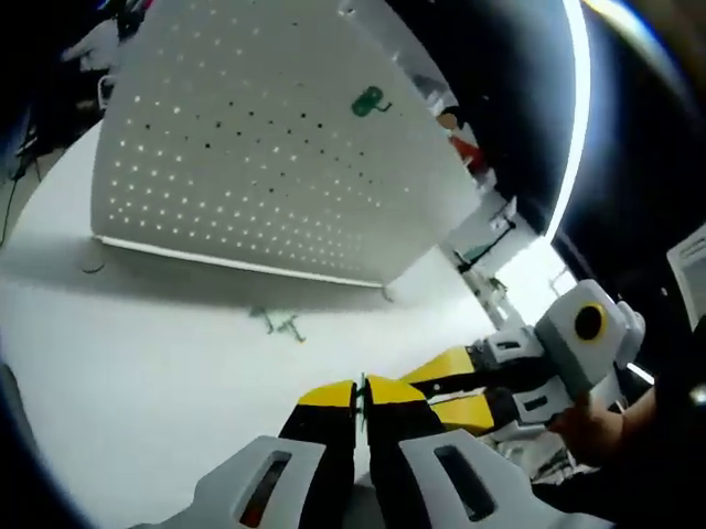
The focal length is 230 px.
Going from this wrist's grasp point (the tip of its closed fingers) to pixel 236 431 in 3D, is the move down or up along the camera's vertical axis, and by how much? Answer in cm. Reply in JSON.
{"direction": "down", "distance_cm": 13.2}

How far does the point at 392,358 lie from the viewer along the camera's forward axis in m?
0.488

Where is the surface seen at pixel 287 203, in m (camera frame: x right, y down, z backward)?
(-0.096, -0.092, -0.306)

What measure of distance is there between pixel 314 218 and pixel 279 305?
15.4 cm

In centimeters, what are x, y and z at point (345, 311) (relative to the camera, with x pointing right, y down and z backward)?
(-2.3, 8.8, -49.1)

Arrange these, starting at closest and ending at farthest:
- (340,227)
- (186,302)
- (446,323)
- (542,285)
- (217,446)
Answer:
(217,446) → (186,302) → (340,227) → (446,323) → (542,285)

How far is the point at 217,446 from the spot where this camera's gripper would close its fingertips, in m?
0.204

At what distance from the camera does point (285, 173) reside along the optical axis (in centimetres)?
26.7

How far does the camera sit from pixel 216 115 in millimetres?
166

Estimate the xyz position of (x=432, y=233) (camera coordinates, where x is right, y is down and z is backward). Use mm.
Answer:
(188, -90, -555)

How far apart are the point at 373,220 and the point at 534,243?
581.5cm

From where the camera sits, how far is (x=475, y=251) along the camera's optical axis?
2.076 meters

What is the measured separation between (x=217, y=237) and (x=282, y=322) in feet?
0.544

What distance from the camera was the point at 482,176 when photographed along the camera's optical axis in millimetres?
4110

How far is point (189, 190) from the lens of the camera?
0.703 ft

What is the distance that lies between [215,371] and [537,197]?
209.97 inches

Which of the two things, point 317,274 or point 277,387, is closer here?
point 277,387

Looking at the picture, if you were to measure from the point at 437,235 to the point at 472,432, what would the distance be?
21.36 inches

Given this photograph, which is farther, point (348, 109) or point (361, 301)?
point (361, 301)

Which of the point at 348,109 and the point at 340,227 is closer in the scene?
the point at 348,109

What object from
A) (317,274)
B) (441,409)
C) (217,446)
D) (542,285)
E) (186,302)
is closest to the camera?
(441,409)

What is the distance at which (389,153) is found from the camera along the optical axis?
0.308 meters

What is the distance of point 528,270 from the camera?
4.433m

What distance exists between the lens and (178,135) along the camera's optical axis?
157mm

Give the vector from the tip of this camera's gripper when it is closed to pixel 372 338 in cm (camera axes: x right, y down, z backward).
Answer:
(3.6, 9.9, -36.5)

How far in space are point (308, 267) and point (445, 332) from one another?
1.989 ft

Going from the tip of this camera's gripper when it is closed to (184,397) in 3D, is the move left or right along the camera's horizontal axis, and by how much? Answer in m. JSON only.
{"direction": "left", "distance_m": 0.184}
